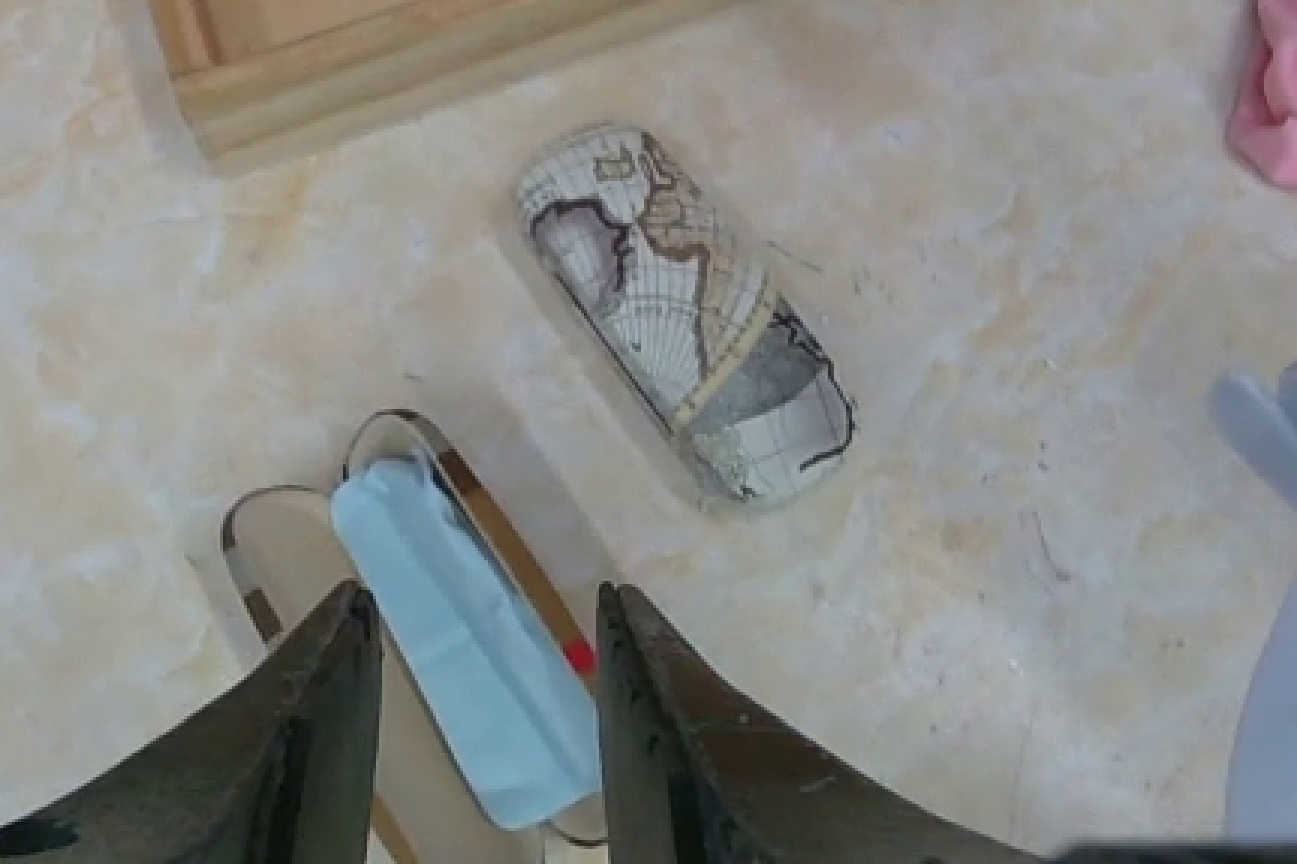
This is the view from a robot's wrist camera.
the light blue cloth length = 13.4 cm
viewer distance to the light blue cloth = 40.2 cm
